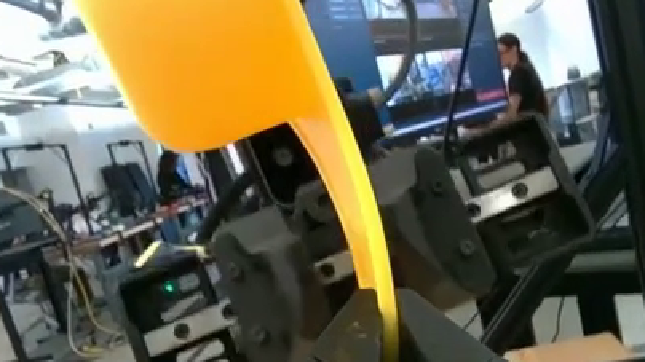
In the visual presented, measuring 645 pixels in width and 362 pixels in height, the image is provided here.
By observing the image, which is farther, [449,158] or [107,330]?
[107,330]

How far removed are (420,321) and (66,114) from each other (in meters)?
5.95

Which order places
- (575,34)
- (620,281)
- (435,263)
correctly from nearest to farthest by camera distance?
(435,263) → (620,281) → (575,34)

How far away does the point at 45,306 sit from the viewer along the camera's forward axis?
421.9cm

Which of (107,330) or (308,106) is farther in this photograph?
(107,330)

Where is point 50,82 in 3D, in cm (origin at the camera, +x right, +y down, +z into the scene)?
(-268.8, -96.8, 523.8)

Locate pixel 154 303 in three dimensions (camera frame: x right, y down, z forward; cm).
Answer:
(-6.5, 4.7, 19.6)

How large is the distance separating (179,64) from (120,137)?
5885 millimetres

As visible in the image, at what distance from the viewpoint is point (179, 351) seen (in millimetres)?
194

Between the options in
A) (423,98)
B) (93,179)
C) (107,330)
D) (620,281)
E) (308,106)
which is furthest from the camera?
(93,179)

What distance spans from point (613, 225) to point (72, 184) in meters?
5.42

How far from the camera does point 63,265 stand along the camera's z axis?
4.29 metres

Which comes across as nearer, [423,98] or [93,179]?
[423,98]

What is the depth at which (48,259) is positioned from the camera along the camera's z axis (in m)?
4.14

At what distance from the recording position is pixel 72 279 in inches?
169.86

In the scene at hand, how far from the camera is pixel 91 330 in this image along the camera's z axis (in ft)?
14.21

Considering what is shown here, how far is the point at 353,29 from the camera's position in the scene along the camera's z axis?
934 millimetres

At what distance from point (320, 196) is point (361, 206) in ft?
0.37

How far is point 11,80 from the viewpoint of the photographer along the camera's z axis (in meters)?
5.07

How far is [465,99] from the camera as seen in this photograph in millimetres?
1151

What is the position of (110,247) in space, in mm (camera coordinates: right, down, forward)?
(-1918, 613, 4680)

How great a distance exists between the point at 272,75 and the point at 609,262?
26.05 inches

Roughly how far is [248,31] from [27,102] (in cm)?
591.7
